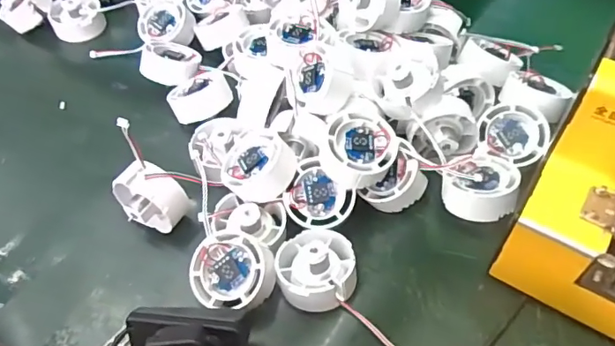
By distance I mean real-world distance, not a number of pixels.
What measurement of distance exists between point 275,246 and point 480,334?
151mm

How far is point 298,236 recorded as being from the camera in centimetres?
36.6

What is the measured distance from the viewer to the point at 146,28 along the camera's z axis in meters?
0.517

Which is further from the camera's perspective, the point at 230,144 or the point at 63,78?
the point at 63,78

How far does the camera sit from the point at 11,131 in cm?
47.9

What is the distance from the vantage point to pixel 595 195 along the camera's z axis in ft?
0.997

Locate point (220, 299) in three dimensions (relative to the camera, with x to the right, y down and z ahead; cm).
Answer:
(-5.9, 8.5, 33.8)

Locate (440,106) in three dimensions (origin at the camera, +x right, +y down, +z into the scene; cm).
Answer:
(10.4, -5.2, 39.2)

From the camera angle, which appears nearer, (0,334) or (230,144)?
(0,334)

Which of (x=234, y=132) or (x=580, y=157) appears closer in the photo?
(x=580, y=157)

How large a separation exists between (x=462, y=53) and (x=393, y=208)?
0.179 m

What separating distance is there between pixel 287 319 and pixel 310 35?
0.762 feet

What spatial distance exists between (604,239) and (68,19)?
539 millimetres

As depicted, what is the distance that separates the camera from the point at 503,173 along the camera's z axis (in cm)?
37.8

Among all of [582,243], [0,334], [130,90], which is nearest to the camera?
[582,243]

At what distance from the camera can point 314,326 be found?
13.52 inches

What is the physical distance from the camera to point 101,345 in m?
0.337

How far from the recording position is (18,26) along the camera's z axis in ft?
1.782

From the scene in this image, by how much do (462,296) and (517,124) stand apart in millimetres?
146

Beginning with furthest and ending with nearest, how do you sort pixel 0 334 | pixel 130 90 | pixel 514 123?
pixel 130 90 > pixel 514 123 > pixel 0 334

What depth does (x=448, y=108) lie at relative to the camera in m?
0.393

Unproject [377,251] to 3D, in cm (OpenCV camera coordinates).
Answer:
(5.1, 5.8, 37.1)

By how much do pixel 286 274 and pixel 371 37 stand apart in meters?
0.223
